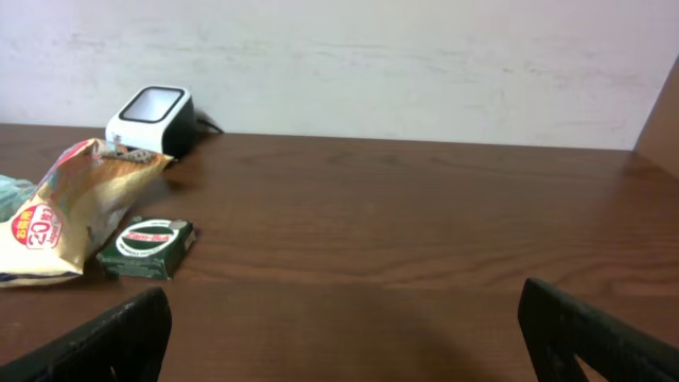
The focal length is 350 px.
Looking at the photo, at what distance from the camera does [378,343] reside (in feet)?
0.890

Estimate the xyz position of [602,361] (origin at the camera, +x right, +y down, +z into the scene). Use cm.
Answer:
(5.2, 3.4, 6.7)

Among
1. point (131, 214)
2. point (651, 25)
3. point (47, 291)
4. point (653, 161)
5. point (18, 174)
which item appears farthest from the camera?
point (653, 161)

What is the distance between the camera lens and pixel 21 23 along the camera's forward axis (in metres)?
0.525

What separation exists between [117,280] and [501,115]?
1.981ft

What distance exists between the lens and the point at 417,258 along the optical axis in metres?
0.357

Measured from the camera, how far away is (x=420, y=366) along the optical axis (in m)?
0.256

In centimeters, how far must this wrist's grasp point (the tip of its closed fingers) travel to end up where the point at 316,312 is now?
21.2

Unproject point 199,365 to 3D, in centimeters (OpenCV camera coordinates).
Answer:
(-9.9, 12.8, 24.9)

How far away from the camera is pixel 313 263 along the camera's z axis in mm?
344

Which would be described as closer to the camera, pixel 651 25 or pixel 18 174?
pixel 18 174

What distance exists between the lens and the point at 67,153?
32.6cm

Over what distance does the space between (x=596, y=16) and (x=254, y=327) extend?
641 mm

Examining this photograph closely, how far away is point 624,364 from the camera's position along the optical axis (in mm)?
62

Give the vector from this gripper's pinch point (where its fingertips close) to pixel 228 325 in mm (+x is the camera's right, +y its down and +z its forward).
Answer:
(-88, 76, 185)

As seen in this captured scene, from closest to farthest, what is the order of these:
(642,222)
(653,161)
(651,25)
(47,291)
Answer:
1. (47,291)
2. (642,222)
3. (651,25)
4. (653,161)

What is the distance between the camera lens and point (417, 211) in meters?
0.429

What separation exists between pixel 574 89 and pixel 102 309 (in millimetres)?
715

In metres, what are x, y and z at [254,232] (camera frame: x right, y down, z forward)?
(-0.091, 0.048, 0.380)

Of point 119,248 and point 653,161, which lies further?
point 653,161

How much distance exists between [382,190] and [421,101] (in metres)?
0.207

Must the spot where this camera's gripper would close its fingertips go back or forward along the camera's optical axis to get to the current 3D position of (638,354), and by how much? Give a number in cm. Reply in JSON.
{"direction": "back", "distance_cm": 3.5}

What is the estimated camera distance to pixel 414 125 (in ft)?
1.995

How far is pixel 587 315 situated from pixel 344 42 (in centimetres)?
53.4

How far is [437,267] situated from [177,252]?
0.842 feet

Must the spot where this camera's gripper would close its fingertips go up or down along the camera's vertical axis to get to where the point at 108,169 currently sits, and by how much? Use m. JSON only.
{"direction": "up", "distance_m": 0.056}

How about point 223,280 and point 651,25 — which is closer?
point 223,280
